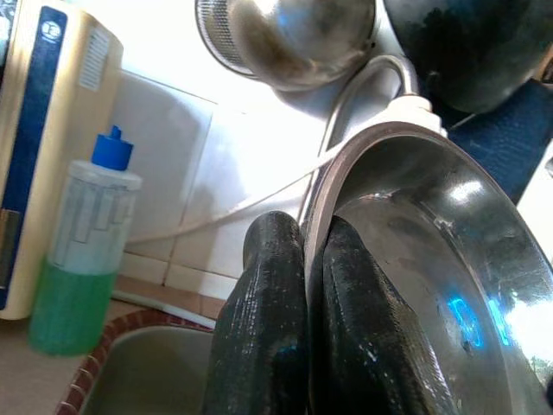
> Looking from the camera, how much further away is the surface at (369, 43) than the surface at (26, 75), in inches? Answer in JSON.
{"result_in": 6.6}
> What is the depth value of the surface at (514, 279), in inches? Answer in JSON.
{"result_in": 7.4}
> What's the range from the camera to the surface at (104, 89), in inches? Answer in JSON.
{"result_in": 13.4}
> Would you say the surface at (15, 123) or the surface at (539, 386) is farther from the camera? Answer in JSON.
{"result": "surface at (15, 123)"}
> Give the depth of the surface at (120, 213) relative to the camera. Answer in inches. Answer in JSON.
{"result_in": 11.8}
> Measure the straight-line distance from the surface at (539, 386) to the surface at (120, 213). Answer in inches. Answer in JSON.
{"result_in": 12.1}
> Kindly provide the distance between the surface at (514, 279) and the surface at (104, 89). Answer in inches. Answer in JSON.
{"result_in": 14.7}
